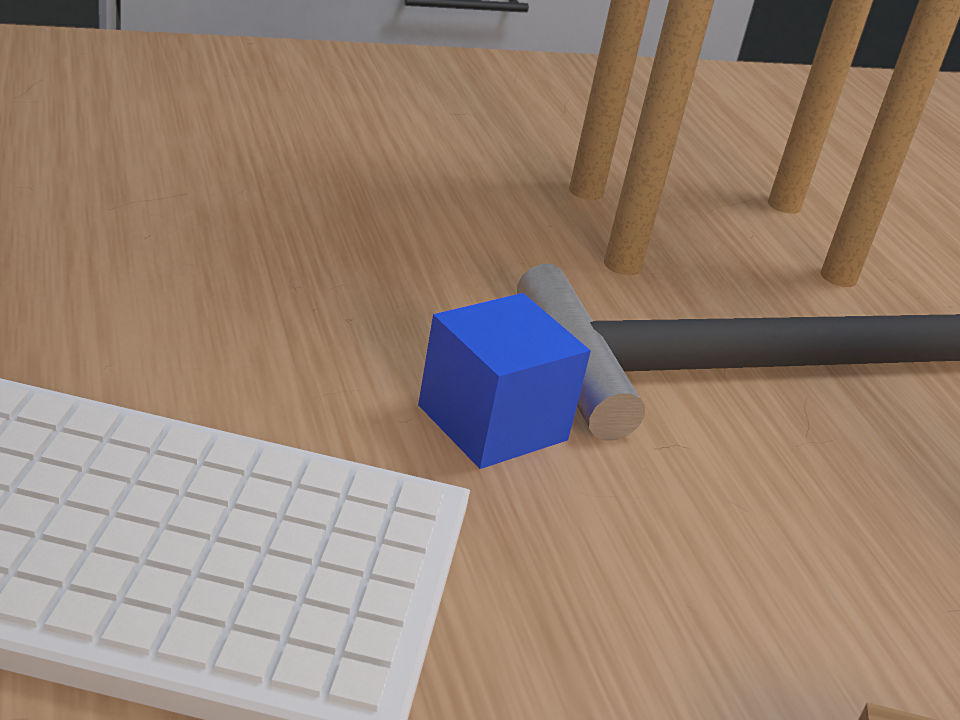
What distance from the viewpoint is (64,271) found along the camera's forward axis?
1.975 ft

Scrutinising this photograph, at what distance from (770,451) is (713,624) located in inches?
4.87

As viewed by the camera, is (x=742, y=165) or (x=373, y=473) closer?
(x=373, y=473)

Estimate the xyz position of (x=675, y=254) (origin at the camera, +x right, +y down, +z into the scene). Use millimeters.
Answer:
(113, -61, 719)

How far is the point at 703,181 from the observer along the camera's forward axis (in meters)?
0.810

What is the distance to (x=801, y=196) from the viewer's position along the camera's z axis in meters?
0.785

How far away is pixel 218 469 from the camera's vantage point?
0.476m

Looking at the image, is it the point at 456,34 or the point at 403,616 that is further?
the point at 456,34

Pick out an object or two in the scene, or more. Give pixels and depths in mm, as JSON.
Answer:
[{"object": "block", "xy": [502, 378], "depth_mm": 503}]

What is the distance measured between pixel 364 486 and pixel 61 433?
11.8 centimetres

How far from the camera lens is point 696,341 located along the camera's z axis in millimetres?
602

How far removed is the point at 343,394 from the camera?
0.556 metres

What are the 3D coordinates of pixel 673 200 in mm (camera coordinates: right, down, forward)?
(121, -100, 779)

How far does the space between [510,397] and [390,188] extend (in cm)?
25.5

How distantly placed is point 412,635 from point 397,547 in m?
0.043

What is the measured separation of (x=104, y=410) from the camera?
1.620 ft

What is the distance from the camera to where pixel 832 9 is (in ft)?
2.378
